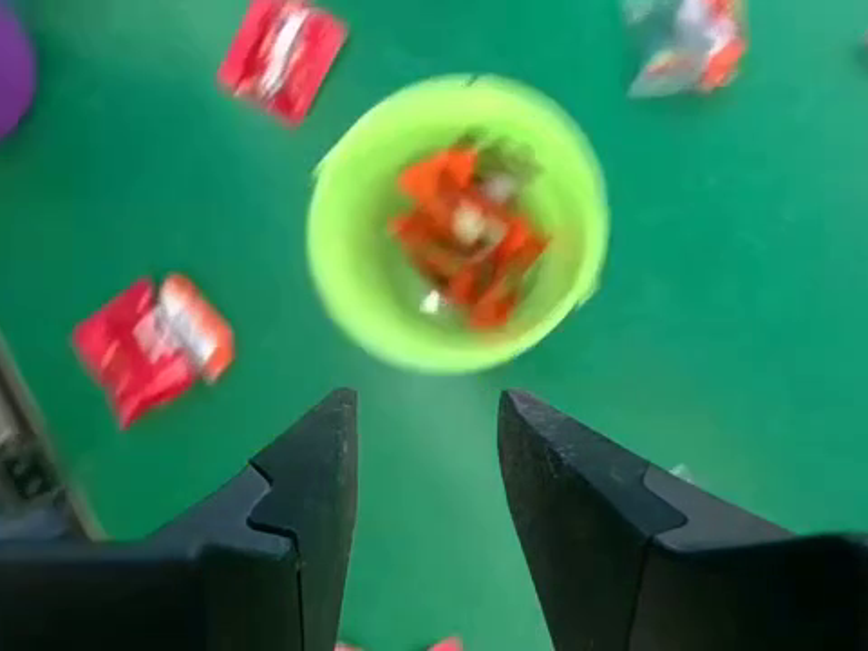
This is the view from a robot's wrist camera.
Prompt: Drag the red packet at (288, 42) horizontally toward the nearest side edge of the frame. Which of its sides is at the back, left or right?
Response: Right.

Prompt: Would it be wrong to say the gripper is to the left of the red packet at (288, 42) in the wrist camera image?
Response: Yes.

